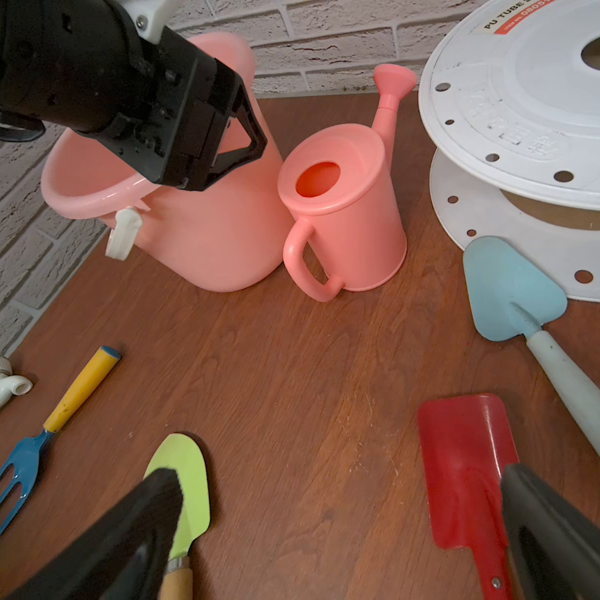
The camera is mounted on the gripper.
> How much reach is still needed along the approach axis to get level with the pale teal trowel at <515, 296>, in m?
0.193 m
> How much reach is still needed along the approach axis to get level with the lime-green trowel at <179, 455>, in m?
0.163 m
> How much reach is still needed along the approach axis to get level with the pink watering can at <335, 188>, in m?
0.207 m
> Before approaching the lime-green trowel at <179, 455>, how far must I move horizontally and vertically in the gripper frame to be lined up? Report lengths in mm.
160 mm left; 186 mm down
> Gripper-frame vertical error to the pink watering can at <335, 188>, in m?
0.040 m up
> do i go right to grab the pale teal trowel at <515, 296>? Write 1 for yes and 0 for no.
1
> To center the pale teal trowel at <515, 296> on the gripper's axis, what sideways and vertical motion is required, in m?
0.144 m right; 0.040 m down
